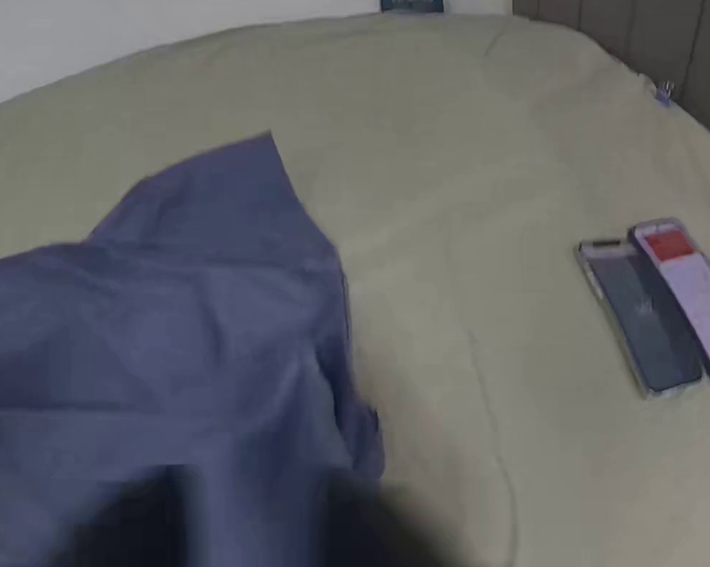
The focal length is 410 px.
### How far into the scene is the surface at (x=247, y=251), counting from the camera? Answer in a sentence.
In camera coordinates, the surface at (x=247, y=251) has a depth of 302 millimetres.

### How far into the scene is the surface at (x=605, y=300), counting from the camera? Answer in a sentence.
In camera coordinates, the surface at (x=605, y=300) has a depth of 298 millimetres.

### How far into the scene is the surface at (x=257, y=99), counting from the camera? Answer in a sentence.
In camera coordinates, the surface at (x=257, y=99) has a depth of 524 millimetres.

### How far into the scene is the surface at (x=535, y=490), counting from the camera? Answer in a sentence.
In camera coordinates, the surface at (x=535, y=490) has a depth of 210 millimetres.

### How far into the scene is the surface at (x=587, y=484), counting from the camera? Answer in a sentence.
In camera coordinates, the surface at (x=587, y=484) has a depth of 211 millimetres.

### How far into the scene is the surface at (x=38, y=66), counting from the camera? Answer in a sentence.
In camera coordinates, the surface at (x=38, y=66) has a depth of 821 millimetres.

